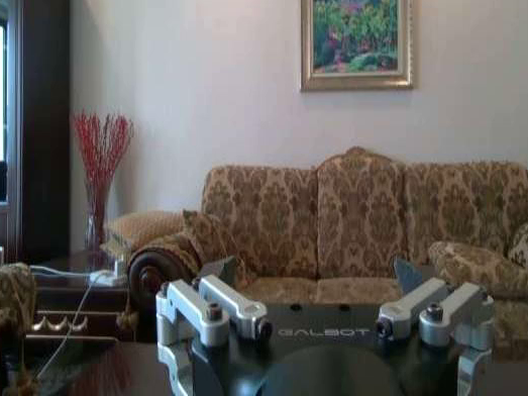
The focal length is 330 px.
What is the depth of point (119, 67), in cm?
246.4
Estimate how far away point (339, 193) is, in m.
2.004
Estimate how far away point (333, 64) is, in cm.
232.8
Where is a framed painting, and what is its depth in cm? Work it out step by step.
Pixel: (356, 11)
Opposite edges: (302, 30), (411, 28)
Apparent size = sqrt((411 - 302)^2 + (30 - 28)^2) = 109 px
Real size ≈ 76.0 cm
Distance = focal length * real size / apparent size = 330 * 76.0 / 109 = 230.1 cm
